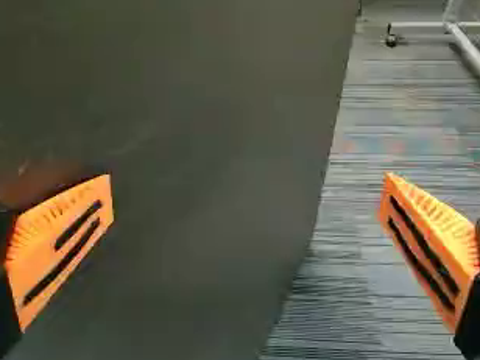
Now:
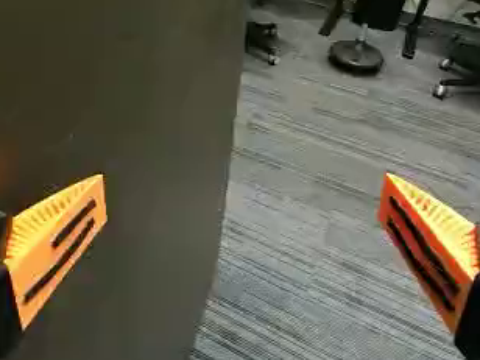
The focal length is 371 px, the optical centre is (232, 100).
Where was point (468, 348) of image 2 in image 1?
on the gripper
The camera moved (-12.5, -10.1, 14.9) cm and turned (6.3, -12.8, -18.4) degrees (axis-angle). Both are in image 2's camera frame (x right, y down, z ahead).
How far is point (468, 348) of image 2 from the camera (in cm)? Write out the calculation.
In image 1: it moves with the camera, so can't triangulate
Depth ≈ 11.4 cm
